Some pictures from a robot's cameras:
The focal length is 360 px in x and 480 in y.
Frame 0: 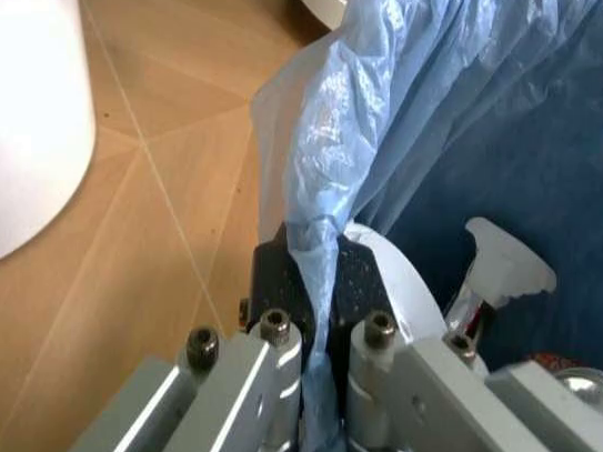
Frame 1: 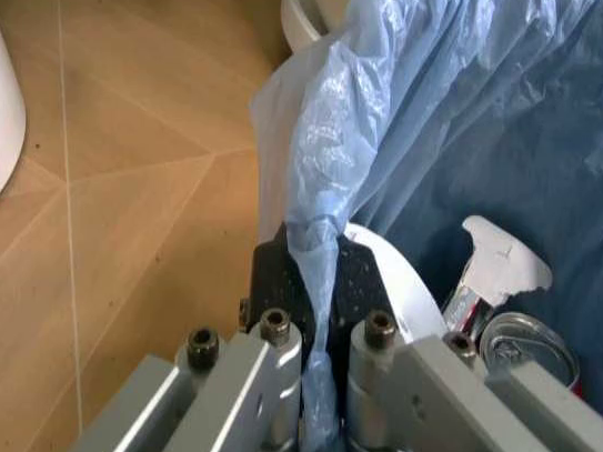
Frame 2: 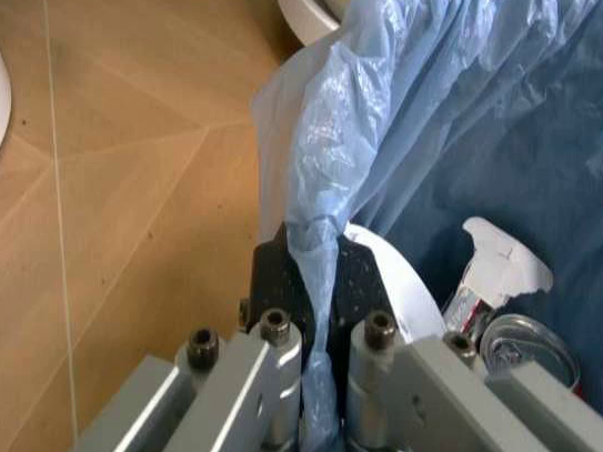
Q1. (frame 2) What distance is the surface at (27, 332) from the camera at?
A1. Looking through the camera, the surface at (27, 332) is about 35.2cm away.

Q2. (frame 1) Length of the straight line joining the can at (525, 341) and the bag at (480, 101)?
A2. The distance separating the can at (525, 341) and the bag at (480, 101) is roughly 12.2cm.

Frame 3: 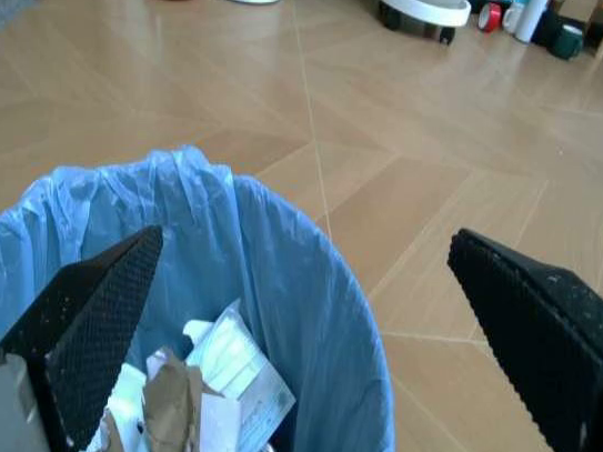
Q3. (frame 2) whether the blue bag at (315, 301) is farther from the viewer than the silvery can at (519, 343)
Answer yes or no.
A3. No.

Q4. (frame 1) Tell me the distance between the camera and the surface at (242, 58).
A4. The image puts the surface at (242, 58) at a depth of 64.7cm.

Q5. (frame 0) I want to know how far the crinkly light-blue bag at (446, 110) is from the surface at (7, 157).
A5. From the crinkly light-blue bag at (446, 110) to the surface at (7, 157) it is 38.3cm.

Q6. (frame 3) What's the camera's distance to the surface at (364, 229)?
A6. The surface at (364, 229) lies at roughly 68.6cm from the camera.

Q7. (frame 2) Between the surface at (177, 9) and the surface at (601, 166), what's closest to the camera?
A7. Comparing the surface at (177, 9) and the surface at (601, 166), the smaller distance from the camera belongs to the surface at (601, 166).

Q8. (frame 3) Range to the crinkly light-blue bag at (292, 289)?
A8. Along the camera's viewing axis, the crinkly light-blue bag at (292, 289) is 27.2cm out.

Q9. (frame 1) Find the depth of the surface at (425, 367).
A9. The image puts the surface at (425, 367) at a depth of 7.6cm.

